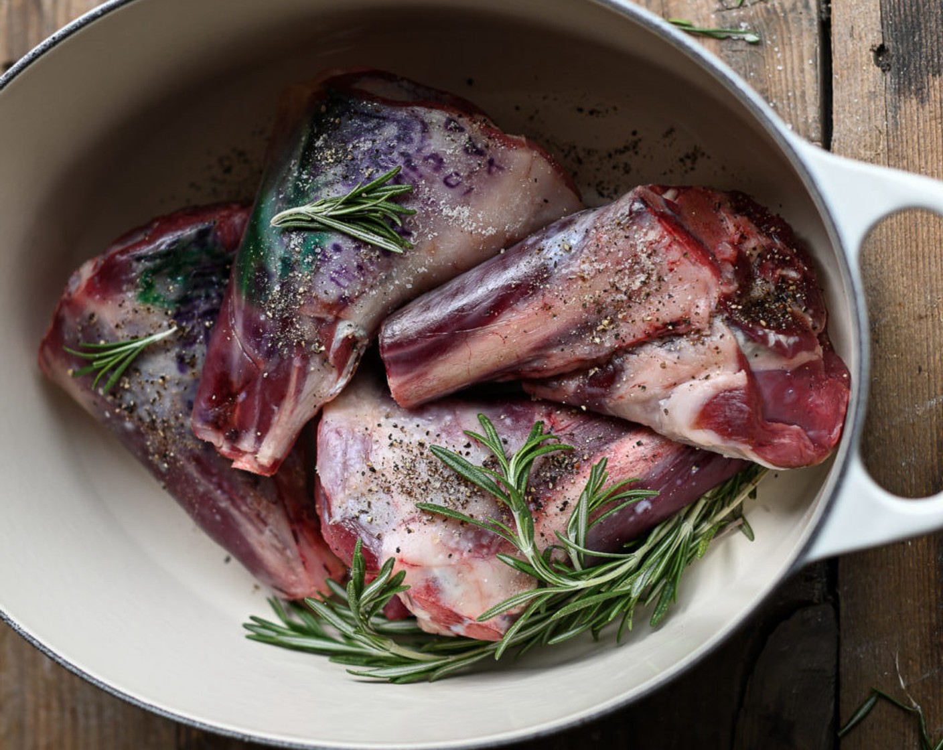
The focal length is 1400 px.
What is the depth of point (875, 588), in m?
0.525
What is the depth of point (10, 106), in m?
0.502
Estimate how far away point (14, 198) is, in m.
0.531
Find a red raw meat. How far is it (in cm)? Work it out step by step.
Pixel: (644, 325)
Edge pixels: (395, 314), (829, 344)
Apparent size = sqrt((829 - 395)**2 + (344 - 314)**2) = 435 px
Physical size ~ 14.8 cm
Depth = focal length * physical size / apparent size = 1400 * 14.8 / 435 = 47.6 cm
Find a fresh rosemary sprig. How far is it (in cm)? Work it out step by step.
Pixel: (554, 570)
Edge pixels: (252, 638), (753, 494)
Apparent size = sqrt((753 - 252)**2 + (638 - 494)**2) = 521 px
Physical size ~ 18.3 cm
Depth = focal length * physical size / apparent size = 1400 * 18.3 / 521 = 49.2 cm
